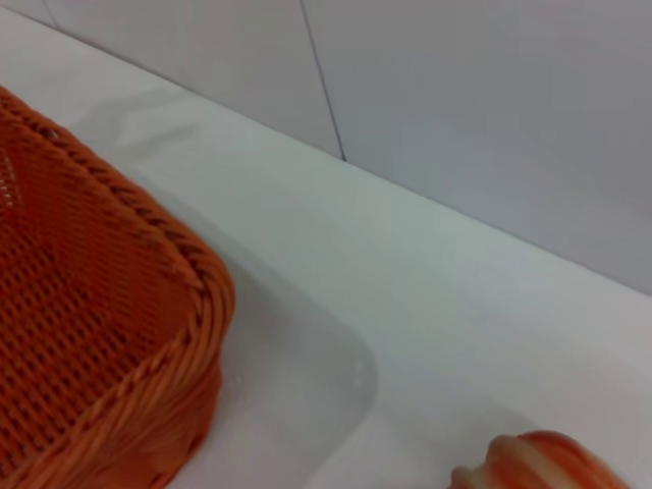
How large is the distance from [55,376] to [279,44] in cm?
21.7

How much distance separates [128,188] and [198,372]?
104mm

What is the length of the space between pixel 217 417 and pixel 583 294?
0.580 ft

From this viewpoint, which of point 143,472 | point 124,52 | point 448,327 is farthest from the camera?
point 124,52

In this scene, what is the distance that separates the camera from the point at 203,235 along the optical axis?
370 mm

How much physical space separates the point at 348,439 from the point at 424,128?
0.157m

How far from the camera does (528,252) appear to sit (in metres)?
0.310

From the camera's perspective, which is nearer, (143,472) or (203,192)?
(143,472)

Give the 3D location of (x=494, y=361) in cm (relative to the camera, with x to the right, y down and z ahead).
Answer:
(7.1, 5.1, 27.3)

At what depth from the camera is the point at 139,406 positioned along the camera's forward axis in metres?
0.189

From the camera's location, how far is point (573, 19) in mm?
219

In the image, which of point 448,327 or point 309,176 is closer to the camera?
point 448,327

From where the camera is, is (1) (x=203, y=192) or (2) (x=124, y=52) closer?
(1) (x=203, y=192)

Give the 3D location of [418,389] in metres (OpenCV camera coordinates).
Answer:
(0.037, 0.063, 0.271)

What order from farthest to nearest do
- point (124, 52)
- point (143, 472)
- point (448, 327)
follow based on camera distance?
point (124, 52), point (448, 327), point (143, 472)

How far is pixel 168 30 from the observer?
1.482 feet

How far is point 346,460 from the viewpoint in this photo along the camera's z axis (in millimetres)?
256

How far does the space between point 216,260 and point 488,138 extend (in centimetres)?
14.2

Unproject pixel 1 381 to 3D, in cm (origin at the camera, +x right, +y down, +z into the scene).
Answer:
(-16.2, 6.6, 30.5)

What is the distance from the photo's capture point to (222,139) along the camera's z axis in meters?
0.434

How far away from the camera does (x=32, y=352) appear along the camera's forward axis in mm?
316

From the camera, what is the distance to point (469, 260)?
0.314 m

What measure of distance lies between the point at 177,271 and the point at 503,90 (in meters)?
0.153
